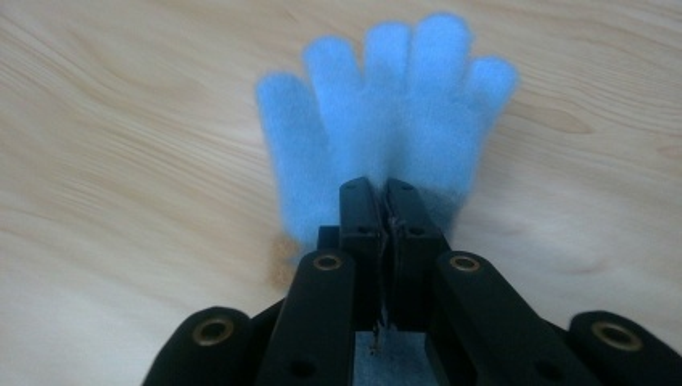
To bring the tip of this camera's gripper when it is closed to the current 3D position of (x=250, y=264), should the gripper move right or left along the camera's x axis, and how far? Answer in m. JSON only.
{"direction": "left", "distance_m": 0.049}

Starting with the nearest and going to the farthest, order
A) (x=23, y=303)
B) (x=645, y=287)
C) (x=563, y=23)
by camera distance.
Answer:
(x=645, y=287), (x=23, y=303), (x=563, y=23)

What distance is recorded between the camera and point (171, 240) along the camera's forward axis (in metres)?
0.16

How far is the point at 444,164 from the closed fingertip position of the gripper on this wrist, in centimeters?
3.0

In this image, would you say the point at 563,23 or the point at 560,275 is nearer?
the point at 560,275

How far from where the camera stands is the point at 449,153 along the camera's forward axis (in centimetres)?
11.5

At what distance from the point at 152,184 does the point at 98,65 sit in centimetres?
8.8

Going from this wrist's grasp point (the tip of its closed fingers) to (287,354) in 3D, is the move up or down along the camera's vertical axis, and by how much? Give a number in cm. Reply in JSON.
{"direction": "down", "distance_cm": 1.7}

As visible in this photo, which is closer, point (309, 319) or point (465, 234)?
point (309, 319)

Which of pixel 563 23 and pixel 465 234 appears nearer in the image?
pixel 465 234

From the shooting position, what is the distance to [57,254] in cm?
16.4

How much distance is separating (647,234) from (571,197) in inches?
1.22

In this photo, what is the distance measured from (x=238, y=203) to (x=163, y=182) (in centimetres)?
4.1

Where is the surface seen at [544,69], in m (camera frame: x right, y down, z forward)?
(0.101, -0.061, 0.171)

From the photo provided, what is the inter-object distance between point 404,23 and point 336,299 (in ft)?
0.56

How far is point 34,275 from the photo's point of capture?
161mm

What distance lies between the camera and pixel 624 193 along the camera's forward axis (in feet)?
0.49

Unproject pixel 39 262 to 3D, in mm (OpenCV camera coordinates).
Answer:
(-141, 33, 163)

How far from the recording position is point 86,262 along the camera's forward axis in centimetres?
16.1

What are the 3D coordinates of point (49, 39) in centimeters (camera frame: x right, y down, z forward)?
(-17.6, -9.3, 21.0)

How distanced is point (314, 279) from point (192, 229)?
0.374 ft

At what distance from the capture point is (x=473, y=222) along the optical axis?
150mm

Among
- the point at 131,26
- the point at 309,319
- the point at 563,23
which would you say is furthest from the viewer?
the point at 131,26

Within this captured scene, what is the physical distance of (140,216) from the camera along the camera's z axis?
0.545 feet

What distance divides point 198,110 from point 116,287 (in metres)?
0.09

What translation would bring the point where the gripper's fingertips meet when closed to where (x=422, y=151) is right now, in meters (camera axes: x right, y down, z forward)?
(0.019, -0.020, 0.005)

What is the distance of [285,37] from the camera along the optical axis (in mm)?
193
